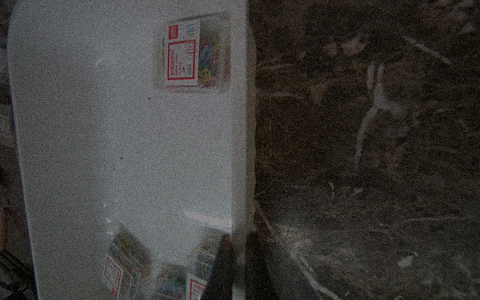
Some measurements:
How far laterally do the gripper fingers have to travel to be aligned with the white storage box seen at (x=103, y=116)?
Left by 15.5 cm
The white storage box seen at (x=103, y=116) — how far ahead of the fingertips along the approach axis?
12.1 cm
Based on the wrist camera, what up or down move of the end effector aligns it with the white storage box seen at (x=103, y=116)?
Up by 3.4 cm
